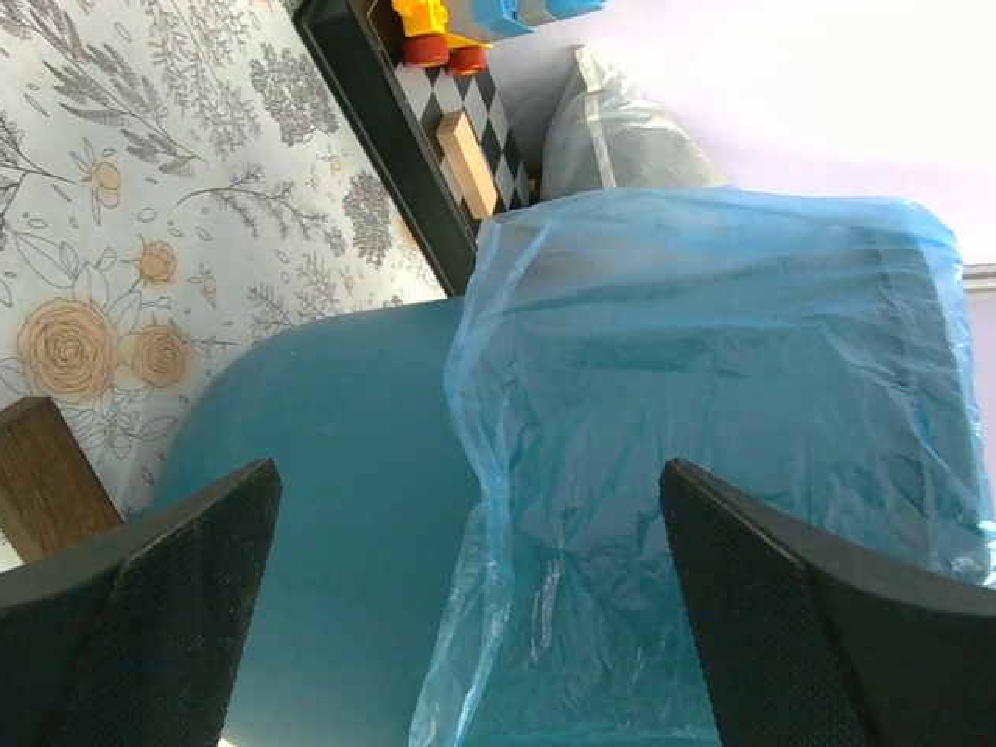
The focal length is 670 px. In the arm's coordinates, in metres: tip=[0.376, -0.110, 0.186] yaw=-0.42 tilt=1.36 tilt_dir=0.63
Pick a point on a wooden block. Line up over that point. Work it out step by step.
Wooden block: pixel (22, 459)
Going straight down, the gripper lands at: (6, 464)
Error right in the image ≈ 0.005 m
Error up in the image ≈ 0.002 m
Image right, in the arm's axes = (cos(yaw), sin(yaw)) = (cos(-0.42), sin(-0.42)) = (0.913, -0.408)
Image up, in the arm's axes = (-sin(yaw), cos(yaw)) = (0.408, 0.913)
Move = error right × image right + error up × image up = 0.005 × (0.913, -0.408) + 0.002 × (0.408, 0.913) = (0.005, 0.000) m
New position = tip + move = (0.376, -0.110) + (0.005, 0.000) = (0.381, -0.110) m
Length of the move = √(0.005² + 0.000²) = 0.005 m
Already lined up (within 0.02 m)? 0.005 < 0.02, so yes
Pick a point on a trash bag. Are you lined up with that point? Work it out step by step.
Trash bag: pixel (722, 327)
Going straight down, the gripper lands at: (6, 464)
Error right in the image ≈ 0.032 m
Error up in the image ≈ 0.034 m
Image right, in the arm's axes = (cos(yaw), sin(yaw)) = (cos(-0.42), sin(-0.42)) = (0.913, -0.408)
Image up, in the arm's axes = (-sin(yaw), cos(yaw)) = (0.408, 0.913)
Move = error right × image right + error up × image up = 0.032 × (0.913, -0.408) + 0.034 × (0.408, 0.913) = (0.043, 0.018) m
New position = tip + move = (0.376, -0.110) + (0.043, 0.018) = (0.419, -0.092) m
Length of the move = √(0.043² + 0.018²) = 0.047 m
Lined up (within 0.02 m)? 0.047 ≥ 0.02, so no
